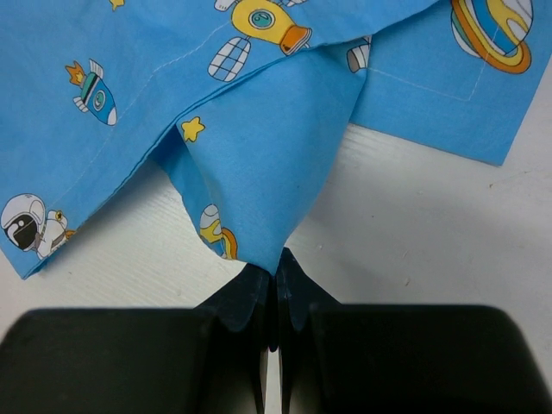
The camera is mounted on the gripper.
The distance from the camera to the cloth @ (259, 172) is 13.1 cm.
As the crow flies, pixel (416, 34) to pixel (462, 154) is 6.7 cm.
Comparing pixel (380, 48) with pixel (78, 180), the object at greater depth is pixel (78, 180).
Comparing how far pixel (416, 34) and pixel (194, 127) are from the camera, the farther is pixel (416, 34).
In this image, the depth of pixel (53, 300) is roughly 23.4 cm.
The 3D distance between the cloth @ (259, 172) and pixel (380, 48) comes to 10.1 cm.
Going straight from pixel (78, 180) to pixel (417, 24) covers 20.6 cm.
